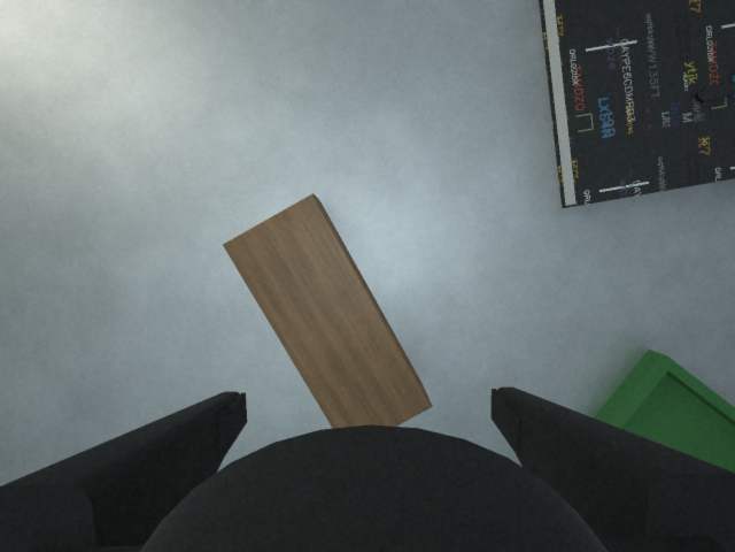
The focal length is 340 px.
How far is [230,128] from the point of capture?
0.680 feet

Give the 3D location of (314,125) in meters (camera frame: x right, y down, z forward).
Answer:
(-0.033, -0.092, 0.209)

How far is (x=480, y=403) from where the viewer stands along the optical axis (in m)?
0.229

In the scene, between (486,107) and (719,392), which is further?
(719,392)

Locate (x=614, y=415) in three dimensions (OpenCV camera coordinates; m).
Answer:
(0.160, 0.090, 0.220)

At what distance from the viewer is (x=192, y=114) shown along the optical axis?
0.676ft

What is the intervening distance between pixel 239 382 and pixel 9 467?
0.162 metres

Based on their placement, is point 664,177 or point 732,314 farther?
point 732,314

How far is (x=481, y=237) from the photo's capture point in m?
0.218

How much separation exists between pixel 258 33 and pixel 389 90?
3.31 inches

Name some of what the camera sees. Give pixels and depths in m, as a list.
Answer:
- block (327, 317): 0.186 m
- book (639, 94): 0.197 m

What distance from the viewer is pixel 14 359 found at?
0.714ft

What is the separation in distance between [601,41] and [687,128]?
72 millimetres

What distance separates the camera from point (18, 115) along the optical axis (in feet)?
0.667

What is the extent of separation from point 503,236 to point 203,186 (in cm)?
19.1

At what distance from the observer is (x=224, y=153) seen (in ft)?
0.685

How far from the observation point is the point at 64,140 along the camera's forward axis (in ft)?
0.674
